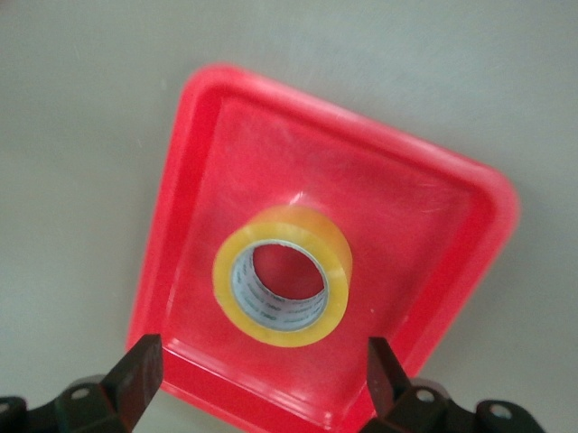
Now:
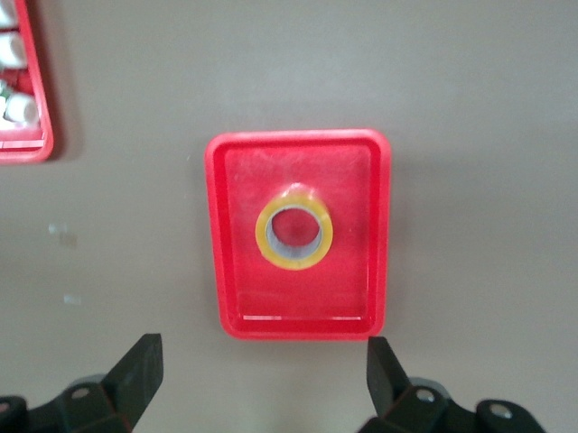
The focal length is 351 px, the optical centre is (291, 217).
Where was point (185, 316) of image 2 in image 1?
[89, 308]
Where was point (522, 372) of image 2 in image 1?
out of view
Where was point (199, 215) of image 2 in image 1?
[151, 181]
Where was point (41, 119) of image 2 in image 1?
out of view
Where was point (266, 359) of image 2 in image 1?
[177, 410]
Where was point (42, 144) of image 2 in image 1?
out of view
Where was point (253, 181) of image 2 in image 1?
[252, 168]
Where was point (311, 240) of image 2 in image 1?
[304, 295]
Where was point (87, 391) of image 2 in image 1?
on the gripper
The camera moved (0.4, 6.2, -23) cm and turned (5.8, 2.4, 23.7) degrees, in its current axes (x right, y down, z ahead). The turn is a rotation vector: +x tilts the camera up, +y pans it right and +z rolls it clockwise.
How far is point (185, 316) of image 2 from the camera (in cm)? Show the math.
Match in image 1: (89, 308)
Lens distortion: small
Corrected for the turn = (89, 308) rotated by (-5.8, -2.4, -23.7) degrees = (125, 432)
Shift in y = 432 - 316 = 116 px
Pixels from centre = 432 - 217 = 215 px
Depth = (focal length * move down - pixels from centre * move ahead) / shift = (351 * 6.2 - 215 * (-23)) / 116 = (2176.2 - (-4945)) / 116 = 7121.2 / 116 = 61.4 cm
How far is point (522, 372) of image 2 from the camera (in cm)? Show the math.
Match in image 1: out of view, so can't triangulate
Estimated depth ≈ 58.7 cm
